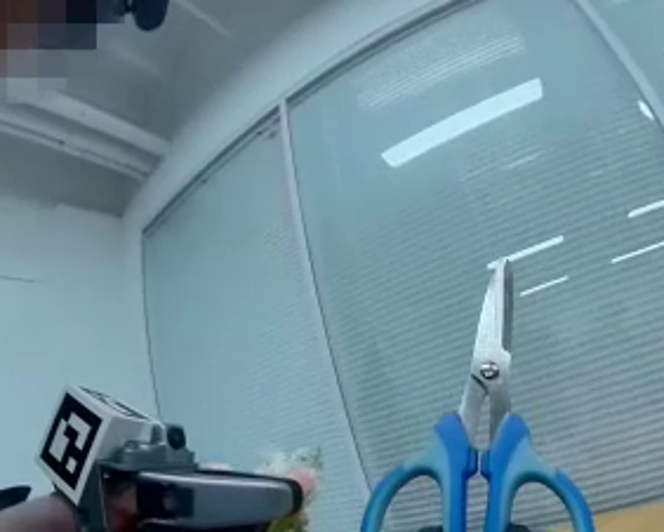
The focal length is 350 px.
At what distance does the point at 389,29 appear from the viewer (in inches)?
49.66

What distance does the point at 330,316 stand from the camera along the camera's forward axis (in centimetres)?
112.0

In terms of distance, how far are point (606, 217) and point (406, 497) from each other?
0.911 m

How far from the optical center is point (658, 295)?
565 millimetres

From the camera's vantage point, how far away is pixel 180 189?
1.842m

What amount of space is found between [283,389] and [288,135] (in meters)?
0.926

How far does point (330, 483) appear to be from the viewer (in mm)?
988

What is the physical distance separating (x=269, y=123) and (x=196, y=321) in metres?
0.844

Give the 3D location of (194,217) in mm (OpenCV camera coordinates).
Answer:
(-625, -226, 1739)

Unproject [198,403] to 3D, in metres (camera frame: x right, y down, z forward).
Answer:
(-0.575, 0.533, 1.469)

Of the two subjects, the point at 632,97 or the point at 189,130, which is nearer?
the point at 632,97

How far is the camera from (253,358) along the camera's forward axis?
4.264 feet

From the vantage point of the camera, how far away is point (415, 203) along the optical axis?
3.356 ft

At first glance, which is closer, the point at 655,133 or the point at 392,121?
the point at 655,133

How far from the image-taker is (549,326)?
2.327 feet

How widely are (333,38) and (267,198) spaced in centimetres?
70.0

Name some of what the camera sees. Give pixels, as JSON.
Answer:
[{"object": "blue-handled steel scissors", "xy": [476, 462]}]

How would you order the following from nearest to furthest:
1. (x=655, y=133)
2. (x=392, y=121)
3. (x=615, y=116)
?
(x=655, y=133)
(x=615, y=116)
(x=392, y=121)
